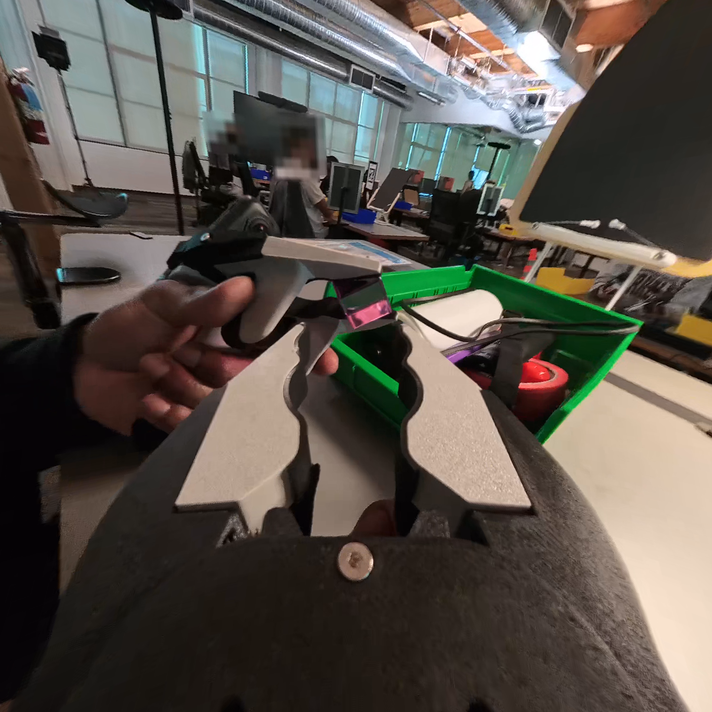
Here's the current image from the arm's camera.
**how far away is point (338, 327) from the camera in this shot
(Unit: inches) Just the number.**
7.4

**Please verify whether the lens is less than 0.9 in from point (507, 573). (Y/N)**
N

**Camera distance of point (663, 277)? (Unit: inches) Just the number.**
67.8

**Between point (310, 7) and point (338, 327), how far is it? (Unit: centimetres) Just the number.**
588.0

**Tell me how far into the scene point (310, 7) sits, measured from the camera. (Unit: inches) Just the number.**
153.4

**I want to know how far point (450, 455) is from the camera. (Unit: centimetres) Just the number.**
7.4

